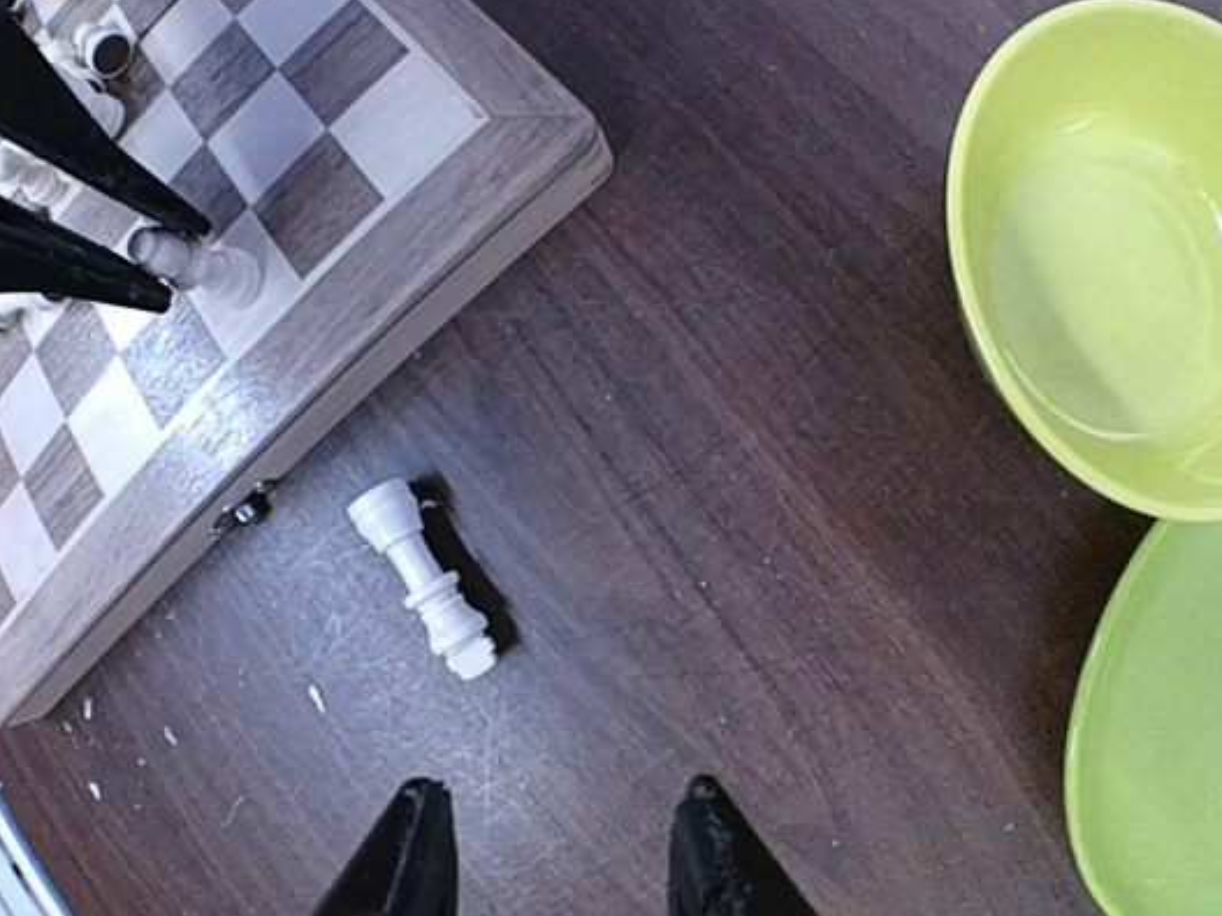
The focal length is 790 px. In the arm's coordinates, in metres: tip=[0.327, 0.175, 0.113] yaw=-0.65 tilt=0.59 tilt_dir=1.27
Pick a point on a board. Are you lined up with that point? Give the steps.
Board: pixel (362, 140)
Going straight down, the gripper lands at: (651, 659)
Error right in the image ≈ -0.068 m
Error up in the image ≈ 0.134 m
Image right, in the arm's axes = (cos(yaw), sin(yaw)) = (cos(-0.65), sin(-0.65)) = (0.796, -0.605)
Image up, in the arm's axes = (-sin(yaw), cos(yaw)) = (0.605, 0.796)
Move = error right × image right + error up × image up = -0.068 × (0.796, -0.605) + 0.134 × (0.605, 0.796) = (0.027, 0.148) m
Target = tip + move = (0.327, 0.175) + (0.027, 0.148) = (0.354, 0.323) m
Length of the move = √(0.027² + 0.148²) = 0.150 m
Lined up (within 0.02 m)? 0.150 ≥ 0.02, so no
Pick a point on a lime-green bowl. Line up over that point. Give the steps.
Lime-green bowl: pixel (1116, 142)
Going straight down, the gripper lands at: (651, 659)
Error right in the image ≈ 0.129 m
Error up in the image ≈ 0.123 m
Image right, in the arm's axes = (cos(yaw), sin(yaw)) = (cos(-0.65), sin(-0.65)) = (0.796, -0.605)
Image up, in the arm's axes = (-sin(yaw), cos(yaw)) = (0.605, 0.796)
Move = error right × image right + error up × image up = 0.129 × (0.796, -0.605) + 0.123 × (0.605, 0.796) = (0.177, 0.020) m
Target = tip + move = (0.327, 0.175) + (0.177, 0.020) = (0.504, 0.195) m
Length of the move = √(0.177² + 0.020²) = 0.178 m
Already lined up (within 0.02 m)? 0.178 ≥ 0.02, so no
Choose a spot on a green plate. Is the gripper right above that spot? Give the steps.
Green plate: pixel (1172, 745)
Going straight down, the gripper lands at: (651, 659)
Error right in the image ≈ 0.145 m
Error up in the image ≈ -0.035 m
Image right, in the arm's axes = (cos(yaw), sin(yaw)) = (cos(-0.65), sin(-0.65)) = (0.796, -0.605)
Image up, in the arm's axes = (-sin(yaw), cos(yaw)) = (0.605, 0.796)
Move = error right × image right + error up × image up = 0.145 × (0.796, -0.605) + (-0.035) × (0.605, 0.796) = (0.094, -0.116) m
Target = tip + move = (0.327, 0.175) + (0.094, -0.116) = (0.421, 0.059) m
Length of the move = √(0.094² + (-0.116)²) = 0.149 m
Lined up (within 0.02 m)? 0.149 ≥ 0.02, so no
